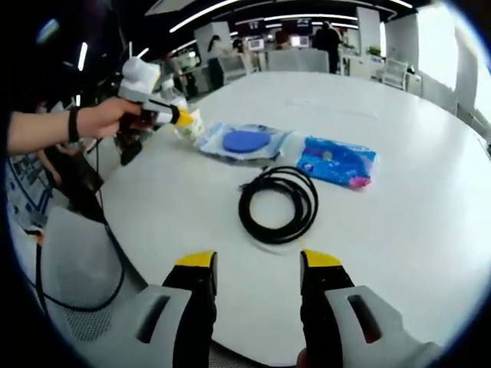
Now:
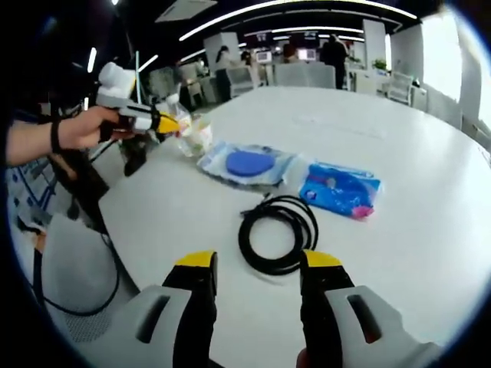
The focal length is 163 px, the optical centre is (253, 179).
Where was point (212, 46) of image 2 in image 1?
[203, 36]
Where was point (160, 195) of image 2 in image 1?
[158, 177]
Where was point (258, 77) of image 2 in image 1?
[250, 64]
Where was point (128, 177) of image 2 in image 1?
[125, 166]
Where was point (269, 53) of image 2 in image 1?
[261, 40]
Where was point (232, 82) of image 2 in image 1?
[224, 70]
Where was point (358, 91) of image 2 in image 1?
[352, 76]
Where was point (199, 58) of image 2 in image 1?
[190, 49]
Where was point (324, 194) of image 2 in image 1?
[320, 166]
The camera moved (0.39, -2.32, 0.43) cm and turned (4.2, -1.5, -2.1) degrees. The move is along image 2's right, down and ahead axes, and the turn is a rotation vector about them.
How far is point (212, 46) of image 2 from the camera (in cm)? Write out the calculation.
Same point in image 1: (203, 36)
Lens distortion: too large to triangulate
Depth by eye ≈ 302.5 cm
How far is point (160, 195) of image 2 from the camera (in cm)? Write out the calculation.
Same point in image 1: (158, 177)
Lens distortion: too large to triangulate
Depth by eye ≈ 32.9 cm
